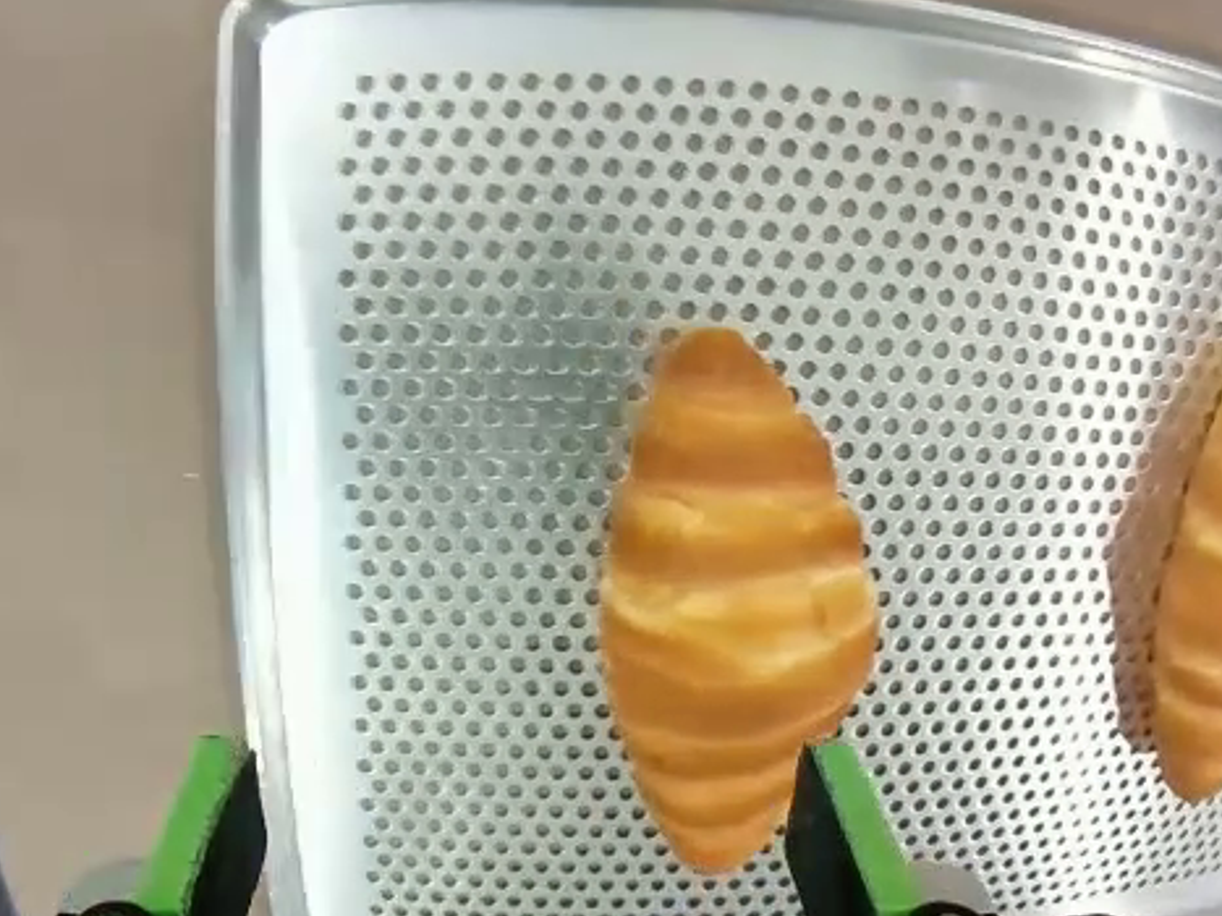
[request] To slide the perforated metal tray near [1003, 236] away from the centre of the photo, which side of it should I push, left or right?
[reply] left
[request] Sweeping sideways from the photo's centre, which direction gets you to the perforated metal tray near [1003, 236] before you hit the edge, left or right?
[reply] right
